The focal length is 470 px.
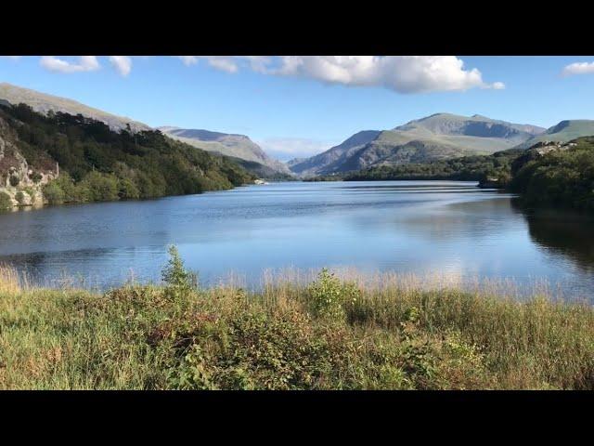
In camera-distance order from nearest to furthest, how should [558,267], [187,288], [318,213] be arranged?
[187,288], [558,267], [318,213]

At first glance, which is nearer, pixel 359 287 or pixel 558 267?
pixel 359 287

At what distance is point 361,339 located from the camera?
8320 millimetres

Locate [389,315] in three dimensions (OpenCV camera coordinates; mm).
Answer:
(2457, 2457, 12602)

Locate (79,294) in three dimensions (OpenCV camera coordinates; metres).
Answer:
(-6.37, 2.08, 13.86)

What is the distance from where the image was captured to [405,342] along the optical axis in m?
8.16

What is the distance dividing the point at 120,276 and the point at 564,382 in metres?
21.0

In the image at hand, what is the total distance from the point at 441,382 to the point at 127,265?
24151mm

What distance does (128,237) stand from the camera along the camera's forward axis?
133 feet

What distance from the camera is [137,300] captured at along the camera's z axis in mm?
10609

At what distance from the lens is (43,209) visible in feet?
258

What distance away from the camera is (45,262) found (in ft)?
94.4

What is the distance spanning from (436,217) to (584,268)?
26.4m

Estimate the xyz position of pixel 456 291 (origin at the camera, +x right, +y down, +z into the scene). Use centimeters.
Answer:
(507, 217, 1509)

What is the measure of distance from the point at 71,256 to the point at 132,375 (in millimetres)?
27316

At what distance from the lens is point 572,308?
13.5 meters

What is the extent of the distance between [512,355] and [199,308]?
6.32m

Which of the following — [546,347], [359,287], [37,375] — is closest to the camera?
[37,375]

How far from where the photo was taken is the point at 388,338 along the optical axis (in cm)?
941

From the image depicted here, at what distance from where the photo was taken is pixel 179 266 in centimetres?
1170

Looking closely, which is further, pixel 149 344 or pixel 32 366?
pixel 149 344

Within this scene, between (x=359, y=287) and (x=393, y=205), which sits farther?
(x=393, y=205)

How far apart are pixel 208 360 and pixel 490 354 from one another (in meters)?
5.20
